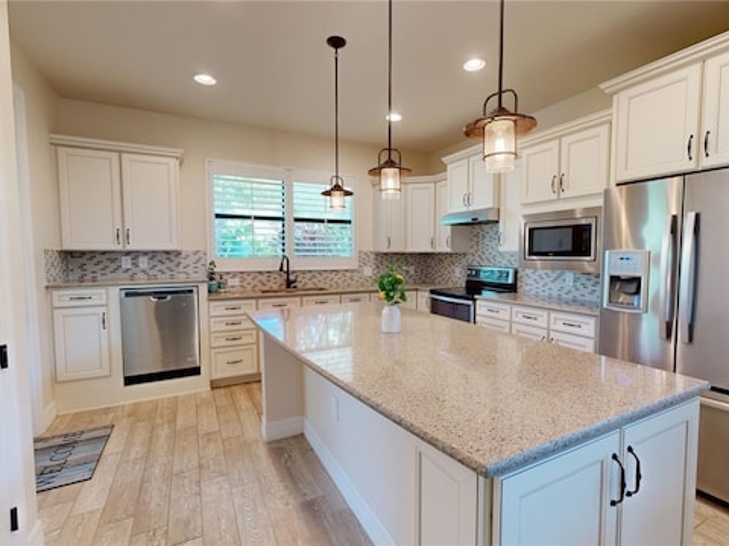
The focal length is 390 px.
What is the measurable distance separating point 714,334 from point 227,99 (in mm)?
3996

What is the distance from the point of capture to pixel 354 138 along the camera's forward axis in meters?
4.75

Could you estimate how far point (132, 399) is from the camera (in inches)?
141

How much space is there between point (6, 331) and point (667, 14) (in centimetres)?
371

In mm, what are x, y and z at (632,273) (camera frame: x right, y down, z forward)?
(1619, 5, 2267)

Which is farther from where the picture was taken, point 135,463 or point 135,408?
point 135,408

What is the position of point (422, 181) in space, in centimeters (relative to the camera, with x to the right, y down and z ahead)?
(75, -116, 487)

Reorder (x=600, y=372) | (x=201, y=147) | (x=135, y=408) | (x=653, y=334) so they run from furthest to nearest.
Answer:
1. (x=201, y=147)
2. (x=135, y=408)
3. (x=653, y=334)
4. (x=600, y=372)

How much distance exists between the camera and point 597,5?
2.16 meters

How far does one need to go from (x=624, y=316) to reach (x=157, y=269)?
411 cm

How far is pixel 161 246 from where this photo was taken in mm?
3822

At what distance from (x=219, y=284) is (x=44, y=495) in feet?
7.58

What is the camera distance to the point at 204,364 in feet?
12.6

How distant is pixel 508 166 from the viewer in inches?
58.4

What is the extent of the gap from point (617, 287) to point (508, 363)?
1.39m

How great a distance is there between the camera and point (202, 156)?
13.7ft

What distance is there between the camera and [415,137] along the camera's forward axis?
473cm

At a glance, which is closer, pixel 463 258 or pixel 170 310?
pixel 170 310

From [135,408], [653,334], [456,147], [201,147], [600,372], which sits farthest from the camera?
[456,147]

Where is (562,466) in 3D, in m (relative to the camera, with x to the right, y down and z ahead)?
(0.51, 0.50, 0.97)

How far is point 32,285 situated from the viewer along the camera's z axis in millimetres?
2903

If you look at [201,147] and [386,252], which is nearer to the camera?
[201,147]

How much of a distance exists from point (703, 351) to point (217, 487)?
109 inches
